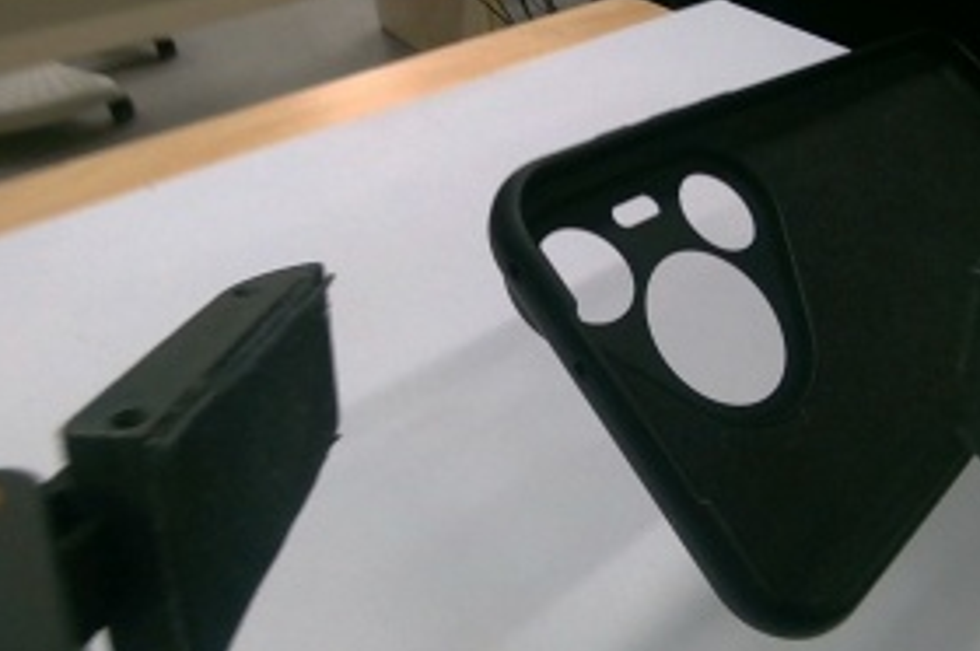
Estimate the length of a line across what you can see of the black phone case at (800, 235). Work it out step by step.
Real size: about 8.1 cm
Opposite edges: (708, 103), (960, 464)
Size in pixels = sqrt((960 - 708)^2 + (464 - 103)^2) = 440 px
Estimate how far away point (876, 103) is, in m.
0.184
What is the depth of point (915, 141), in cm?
18.3
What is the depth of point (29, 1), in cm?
116.6
